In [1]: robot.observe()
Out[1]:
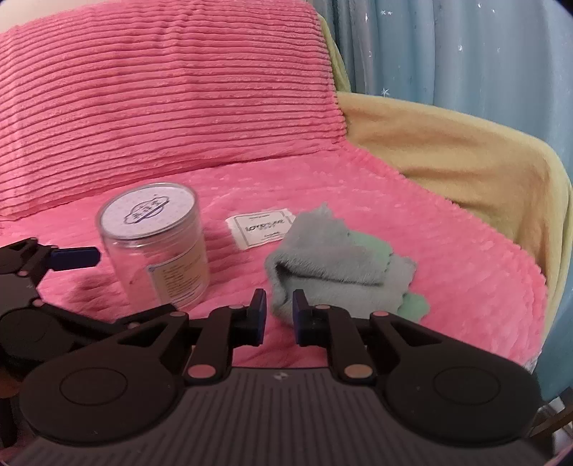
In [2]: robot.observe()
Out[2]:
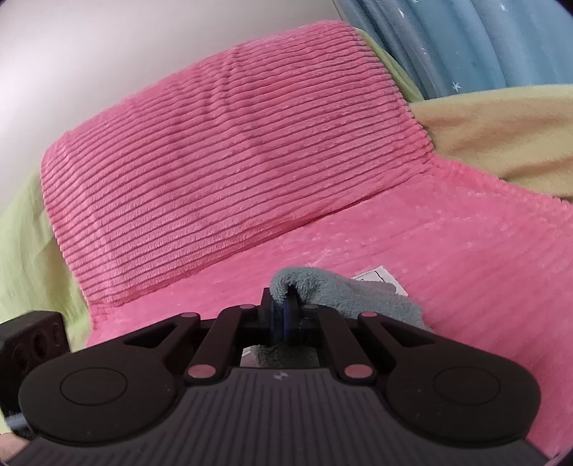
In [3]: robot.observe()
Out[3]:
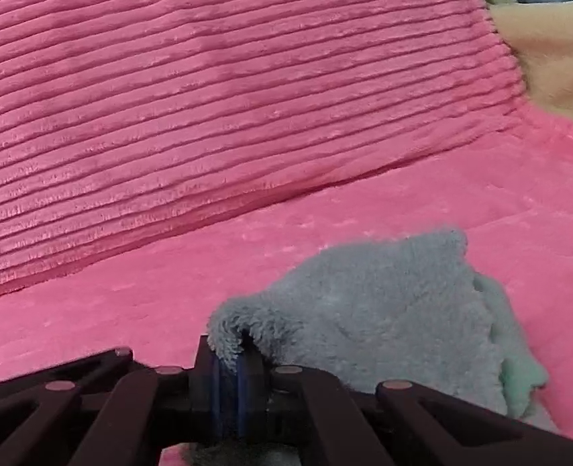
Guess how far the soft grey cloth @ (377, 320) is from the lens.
The soft grey cloth @ (377, 320) sits about 150 mm away.

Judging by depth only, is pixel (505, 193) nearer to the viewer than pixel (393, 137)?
yep

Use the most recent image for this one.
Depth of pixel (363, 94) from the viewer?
542 mm, roughly.

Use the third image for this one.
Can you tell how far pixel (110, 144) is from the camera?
Roughly 483 mm.

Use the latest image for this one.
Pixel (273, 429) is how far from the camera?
That's 97 mm.

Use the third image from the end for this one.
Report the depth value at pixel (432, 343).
Around 66 mm.

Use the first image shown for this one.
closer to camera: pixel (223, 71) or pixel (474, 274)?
Pixel (474, 274), by the look of it.

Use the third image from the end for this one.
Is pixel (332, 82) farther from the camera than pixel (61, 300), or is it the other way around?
Probably pixel (332, 82).

